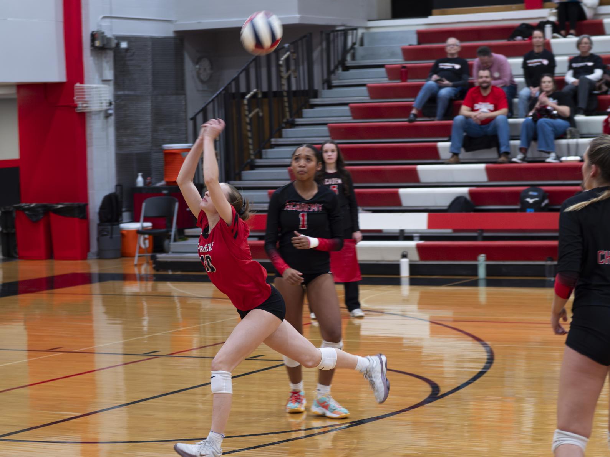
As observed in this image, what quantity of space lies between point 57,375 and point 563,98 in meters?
9.26

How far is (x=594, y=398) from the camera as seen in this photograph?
11.8 ft

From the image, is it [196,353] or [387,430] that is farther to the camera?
[196,353]

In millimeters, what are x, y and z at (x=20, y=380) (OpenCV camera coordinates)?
(-2252, 1209, 7723)

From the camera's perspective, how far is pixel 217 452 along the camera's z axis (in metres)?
5.12

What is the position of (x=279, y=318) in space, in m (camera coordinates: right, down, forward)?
(-0.14, 0.49, 5.29)

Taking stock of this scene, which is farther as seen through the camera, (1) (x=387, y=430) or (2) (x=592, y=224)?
(1) (x=387, y=430)

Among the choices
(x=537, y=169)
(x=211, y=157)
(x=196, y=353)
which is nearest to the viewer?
(x=211, y=157)

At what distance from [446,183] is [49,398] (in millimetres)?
8741

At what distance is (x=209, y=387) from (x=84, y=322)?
11.9 ft

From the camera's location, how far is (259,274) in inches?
207

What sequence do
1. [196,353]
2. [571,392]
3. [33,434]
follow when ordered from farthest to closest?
[196,353], [33,434], [571,392]

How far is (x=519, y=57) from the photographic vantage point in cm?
1678

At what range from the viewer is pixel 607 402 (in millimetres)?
6552

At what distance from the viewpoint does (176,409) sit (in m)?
6.53

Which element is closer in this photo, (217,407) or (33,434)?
(217,407)

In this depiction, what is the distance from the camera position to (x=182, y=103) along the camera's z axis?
18675mm

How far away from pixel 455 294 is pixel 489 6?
8.74 m

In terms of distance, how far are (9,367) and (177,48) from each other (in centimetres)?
1120

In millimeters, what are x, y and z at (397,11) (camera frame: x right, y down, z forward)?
(1986, -4645, 20978)

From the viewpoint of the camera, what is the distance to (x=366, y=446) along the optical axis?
554 centimetres

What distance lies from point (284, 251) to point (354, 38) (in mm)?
12998

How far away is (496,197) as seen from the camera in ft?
45.2
